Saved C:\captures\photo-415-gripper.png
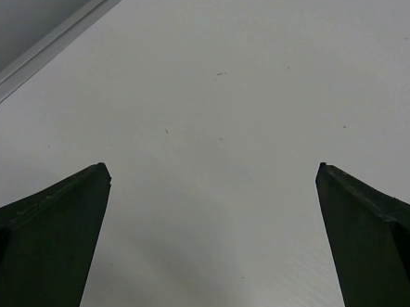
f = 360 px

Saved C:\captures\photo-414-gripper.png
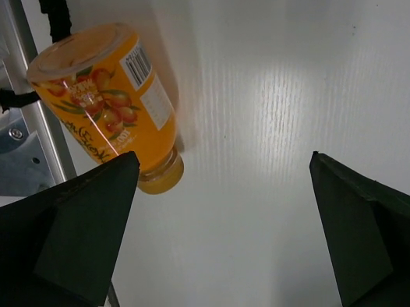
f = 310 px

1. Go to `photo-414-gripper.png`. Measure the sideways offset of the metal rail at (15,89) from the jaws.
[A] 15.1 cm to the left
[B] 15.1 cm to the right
A
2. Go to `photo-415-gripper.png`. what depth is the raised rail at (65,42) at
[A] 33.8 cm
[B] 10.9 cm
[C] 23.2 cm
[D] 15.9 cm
A
